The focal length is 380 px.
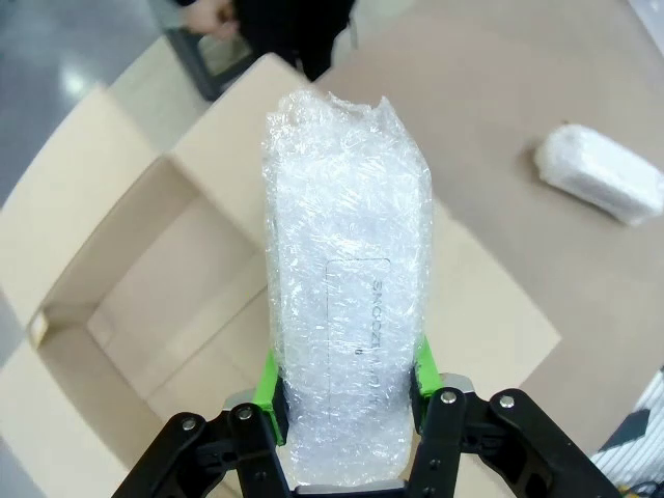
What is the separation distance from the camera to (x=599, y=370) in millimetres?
372

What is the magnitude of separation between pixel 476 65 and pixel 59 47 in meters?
2.12

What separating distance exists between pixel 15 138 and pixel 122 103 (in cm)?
79.1

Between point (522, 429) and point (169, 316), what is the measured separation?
38.2 cm

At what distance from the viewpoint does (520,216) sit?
1.250 ft

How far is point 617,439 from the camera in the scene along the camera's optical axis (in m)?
0.49

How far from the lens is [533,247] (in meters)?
0.38

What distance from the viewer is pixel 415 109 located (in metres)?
0.39

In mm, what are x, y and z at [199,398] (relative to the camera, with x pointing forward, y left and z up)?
(383, 148, -164)

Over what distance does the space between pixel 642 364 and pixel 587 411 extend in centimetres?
11.0

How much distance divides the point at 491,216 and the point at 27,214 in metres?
0.49

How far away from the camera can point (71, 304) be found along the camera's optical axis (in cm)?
33.4

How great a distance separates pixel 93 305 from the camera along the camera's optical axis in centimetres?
38.2

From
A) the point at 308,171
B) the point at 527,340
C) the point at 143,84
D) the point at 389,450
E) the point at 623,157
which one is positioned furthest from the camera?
the point at 143,84

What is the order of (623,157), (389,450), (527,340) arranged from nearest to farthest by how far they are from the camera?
1. (389,450)
2. (527,340)
3. (623,157)

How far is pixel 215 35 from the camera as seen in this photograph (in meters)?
0.52

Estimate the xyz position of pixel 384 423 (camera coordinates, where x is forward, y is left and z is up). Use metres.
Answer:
(0.130, -0.020, -0.064)

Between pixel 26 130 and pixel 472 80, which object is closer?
pixel 472 80

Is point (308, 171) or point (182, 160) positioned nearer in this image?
point (308, 171)

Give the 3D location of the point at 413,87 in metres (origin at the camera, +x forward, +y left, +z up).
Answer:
(0.388, -0.093, 0.187)

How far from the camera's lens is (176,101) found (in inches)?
51.60

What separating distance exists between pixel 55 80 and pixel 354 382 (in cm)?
210.8
